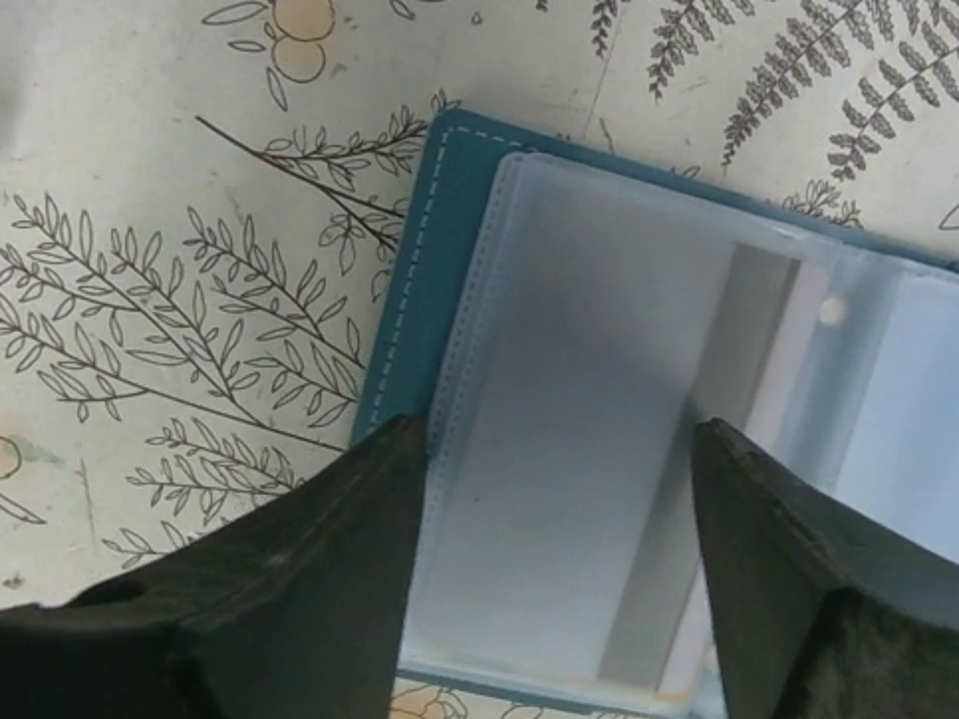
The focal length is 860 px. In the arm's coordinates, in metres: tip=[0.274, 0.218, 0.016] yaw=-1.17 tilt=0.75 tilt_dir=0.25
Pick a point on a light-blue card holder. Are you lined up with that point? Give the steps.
Light-blue card holder: pixel (620, 304)
Where the gripper would land if it went straight down: (550, 425)
Error right in the image: about 0.013 m
Error up in the image: about 0.021 m
Image right, in the arm's axes = (cos(yaw), sin(yaw)) = (cos(-1.17), sin(-1.17)) = (0.390, -0.921)
Image up, in the arm's axes = (-sin(yaw), cos(yaw)) = (0.921, 0.390)
Move = error right * image right + error up * image up = 0.013 * (0.390, -0.921) + 0.021 * (0.921, 0.390) = (0.024, -0.004) m
New position = tip + move = (0.274, 0.218) + (0.024, -0.004) = (0.298, 0.214) m
Distance to move = sqrt(0.024^2 + (-0.004)^2) = 0.024 m
Lined up (within 0.02 m)? 0.024 >= 0.02, so no
